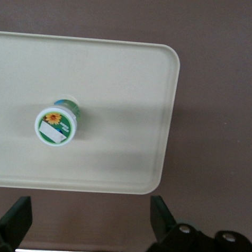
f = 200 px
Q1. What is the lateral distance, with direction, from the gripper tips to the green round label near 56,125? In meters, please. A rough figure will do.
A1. left by 0.05 m

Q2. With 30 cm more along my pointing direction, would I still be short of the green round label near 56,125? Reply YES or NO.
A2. NO

